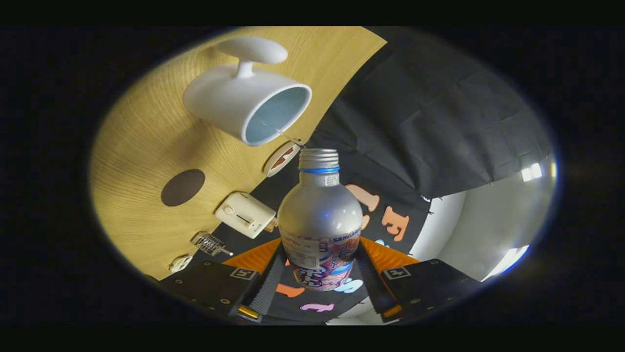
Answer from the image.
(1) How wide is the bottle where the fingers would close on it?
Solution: Roughly 55 millimeters.
